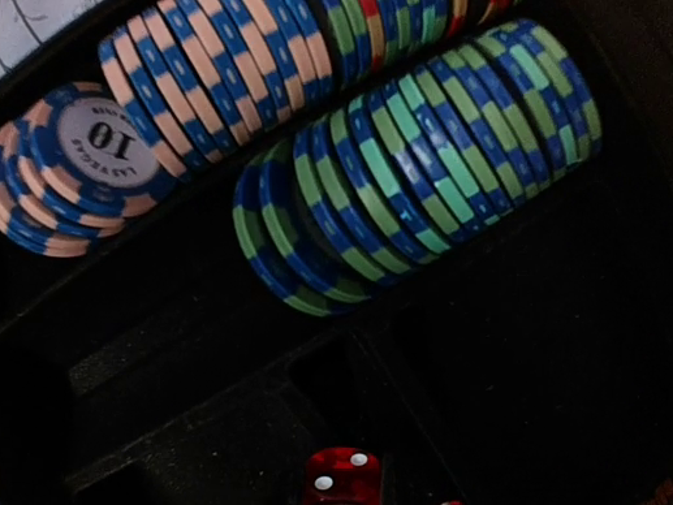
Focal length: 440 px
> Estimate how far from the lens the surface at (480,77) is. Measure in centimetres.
8.1 cm
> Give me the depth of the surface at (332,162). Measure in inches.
3.2 in
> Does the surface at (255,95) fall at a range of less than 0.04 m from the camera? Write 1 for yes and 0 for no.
0
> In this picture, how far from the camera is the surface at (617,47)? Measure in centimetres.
8.4 cm
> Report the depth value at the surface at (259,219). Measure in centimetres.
8.4 cm
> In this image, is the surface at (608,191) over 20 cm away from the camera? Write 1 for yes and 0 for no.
0
